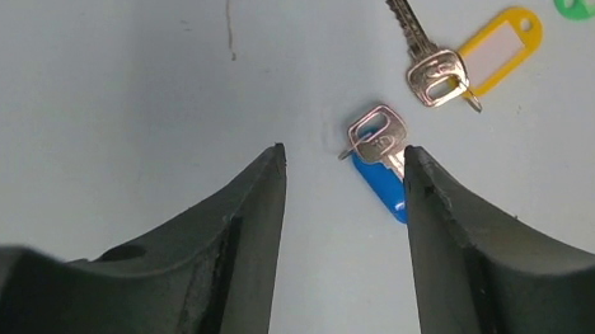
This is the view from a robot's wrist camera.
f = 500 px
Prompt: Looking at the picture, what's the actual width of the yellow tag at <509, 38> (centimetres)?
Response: 2.2

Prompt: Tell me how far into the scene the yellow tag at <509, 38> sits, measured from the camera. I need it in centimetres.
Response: 21.8

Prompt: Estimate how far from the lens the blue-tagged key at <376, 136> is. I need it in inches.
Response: 8.5

